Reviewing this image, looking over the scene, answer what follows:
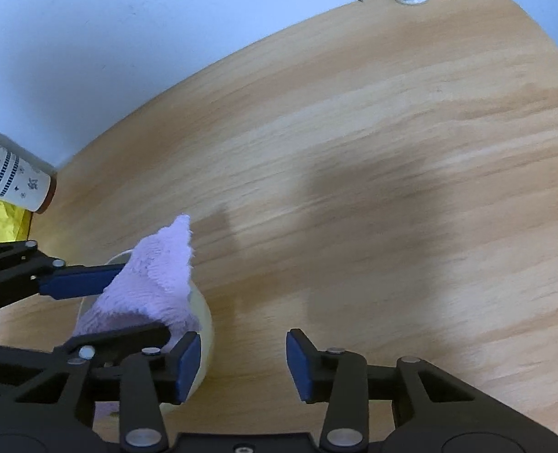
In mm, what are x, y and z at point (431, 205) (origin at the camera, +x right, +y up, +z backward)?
(101, 15, -211)

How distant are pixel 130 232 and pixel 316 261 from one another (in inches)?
8.01

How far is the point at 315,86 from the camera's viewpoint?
288 millimetres

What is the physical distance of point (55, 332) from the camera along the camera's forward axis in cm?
33.4

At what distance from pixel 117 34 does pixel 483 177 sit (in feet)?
1.216

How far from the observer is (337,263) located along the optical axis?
22.6 cm

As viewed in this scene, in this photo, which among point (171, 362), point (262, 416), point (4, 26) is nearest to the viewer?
point (171, 362)

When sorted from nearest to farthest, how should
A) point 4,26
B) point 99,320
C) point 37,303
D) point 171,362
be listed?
point 171,362, point 99,320, point 4,26, point 37,303

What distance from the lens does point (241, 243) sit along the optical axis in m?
0.264

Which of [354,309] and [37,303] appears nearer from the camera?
[354,309]

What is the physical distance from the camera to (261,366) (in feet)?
0.727

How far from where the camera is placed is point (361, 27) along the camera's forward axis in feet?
0.954

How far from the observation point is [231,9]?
0.308 meters

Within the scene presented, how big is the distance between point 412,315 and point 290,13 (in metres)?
0.319

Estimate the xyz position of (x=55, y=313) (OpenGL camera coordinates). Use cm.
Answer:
(-27.4, -10.2, -34.6)

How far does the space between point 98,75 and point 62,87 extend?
0.169ft

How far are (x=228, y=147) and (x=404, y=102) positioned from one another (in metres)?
0.160

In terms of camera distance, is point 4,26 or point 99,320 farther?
point 4,26

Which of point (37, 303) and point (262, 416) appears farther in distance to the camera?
point (37, 303)

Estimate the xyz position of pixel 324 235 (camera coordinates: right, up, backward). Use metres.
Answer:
(0.032, -0.006, -0.237)

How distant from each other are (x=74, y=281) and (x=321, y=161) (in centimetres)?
19.3

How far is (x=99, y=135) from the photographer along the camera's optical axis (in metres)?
0.432

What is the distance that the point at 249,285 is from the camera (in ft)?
0.815
